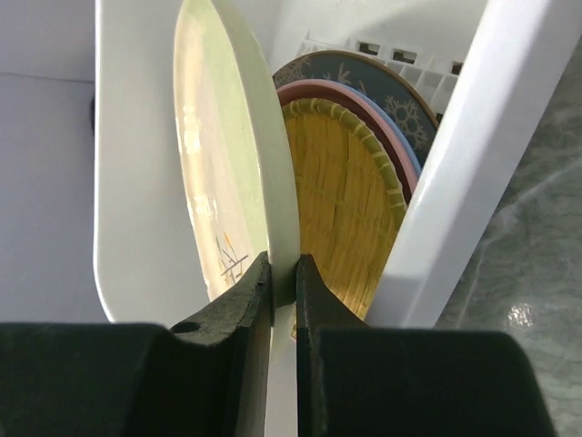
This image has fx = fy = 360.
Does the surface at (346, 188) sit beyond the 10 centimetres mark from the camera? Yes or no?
yes
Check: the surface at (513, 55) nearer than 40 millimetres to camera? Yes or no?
no
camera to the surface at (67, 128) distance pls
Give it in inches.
Approximately 28.5 inches.
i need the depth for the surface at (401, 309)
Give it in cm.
The depth is 10.5 centimetres.
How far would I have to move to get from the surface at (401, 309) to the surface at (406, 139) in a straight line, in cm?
Estimated: 12.3 centimetres.
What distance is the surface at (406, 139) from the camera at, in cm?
That's 20.1 centimetres.
